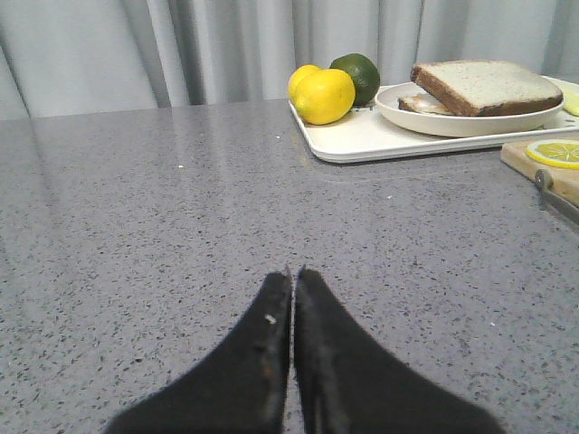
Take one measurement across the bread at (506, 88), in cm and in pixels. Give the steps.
Real size ≈ 14.1 cm
Endpoints: (422, 88), (558, 88)
Size in the image = 558 - 422 = 136 px
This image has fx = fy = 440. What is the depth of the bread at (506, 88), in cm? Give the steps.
Depth = focal length × real size / size in the image = 440 × 14.1 / 136 = 45.6 cm
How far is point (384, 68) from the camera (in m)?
0.708
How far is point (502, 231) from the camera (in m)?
0.289
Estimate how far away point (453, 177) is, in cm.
37.2
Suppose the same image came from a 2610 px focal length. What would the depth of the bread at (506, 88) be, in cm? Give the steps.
Depth = focal length × real size / size in the image = 2610 × 14.1 / 136 = 270.6 cm
